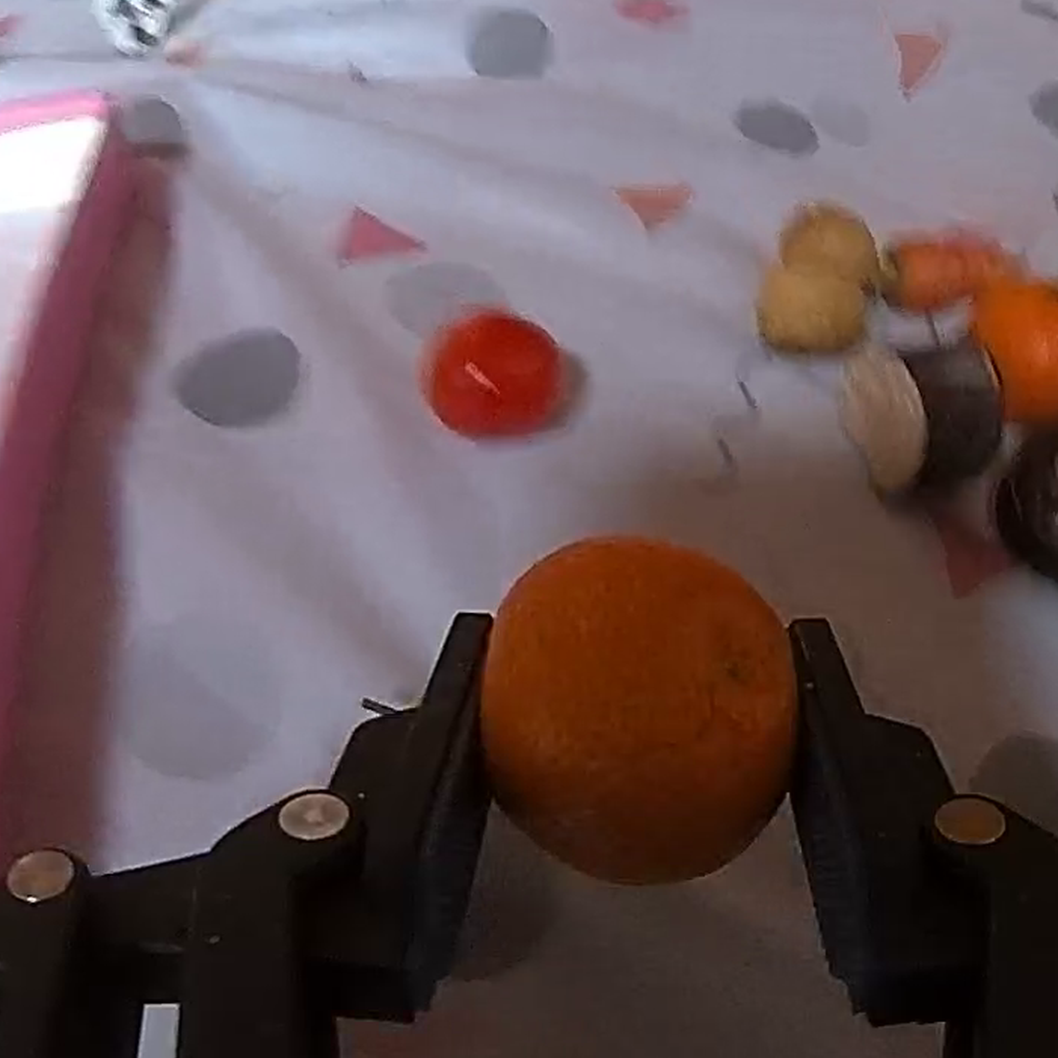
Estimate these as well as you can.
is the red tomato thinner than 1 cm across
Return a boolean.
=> false
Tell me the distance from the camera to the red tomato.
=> The camera is separated from the red tomato by 17.8 cm.
